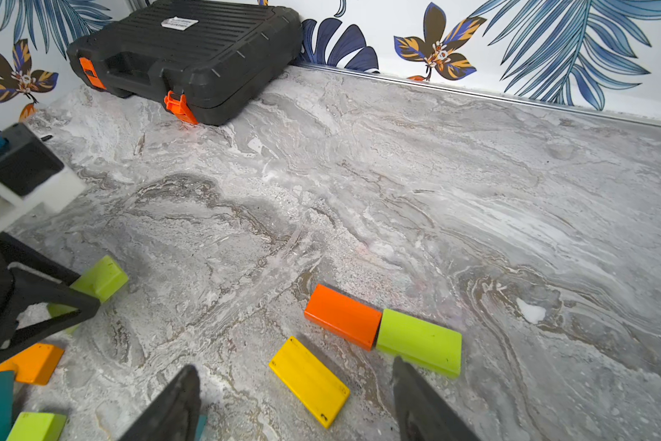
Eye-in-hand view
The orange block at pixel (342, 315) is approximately 3.1cm in width.
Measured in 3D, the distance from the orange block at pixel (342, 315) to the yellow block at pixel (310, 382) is 5.5cm.
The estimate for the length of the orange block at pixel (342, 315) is 6.1cm.
